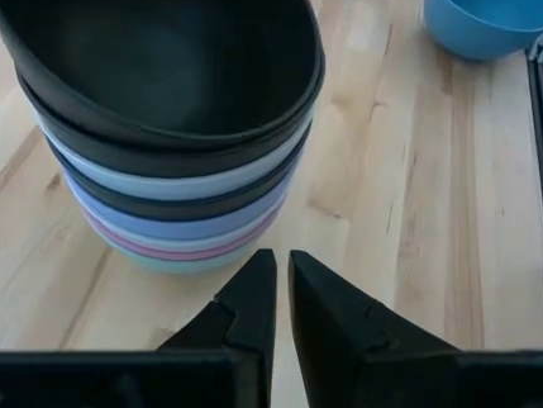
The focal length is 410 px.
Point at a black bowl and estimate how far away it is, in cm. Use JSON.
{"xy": [167, 52], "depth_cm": 23.4}
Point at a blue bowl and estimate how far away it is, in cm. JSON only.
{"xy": [490, 3], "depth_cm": 52.4}
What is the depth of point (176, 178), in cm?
17.0
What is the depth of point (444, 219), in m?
0.39
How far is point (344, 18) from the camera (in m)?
0.52
